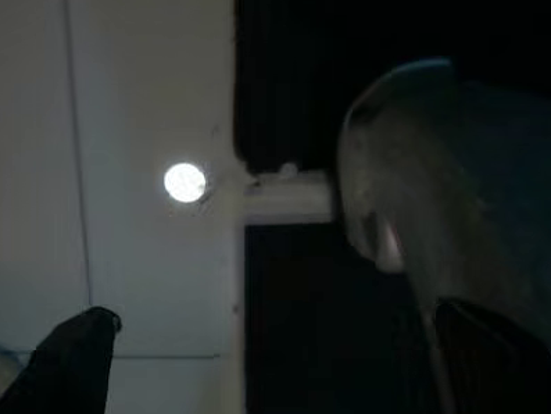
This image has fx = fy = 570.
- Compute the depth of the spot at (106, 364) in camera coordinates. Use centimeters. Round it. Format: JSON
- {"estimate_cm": 10}
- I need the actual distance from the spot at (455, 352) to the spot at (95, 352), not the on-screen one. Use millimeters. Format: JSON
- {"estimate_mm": 64}
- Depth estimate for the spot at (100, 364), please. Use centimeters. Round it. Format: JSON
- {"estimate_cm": 10}
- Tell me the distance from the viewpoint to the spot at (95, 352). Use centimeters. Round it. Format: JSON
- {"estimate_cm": 9}
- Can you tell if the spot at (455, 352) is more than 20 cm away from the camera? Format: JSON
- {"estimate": false}
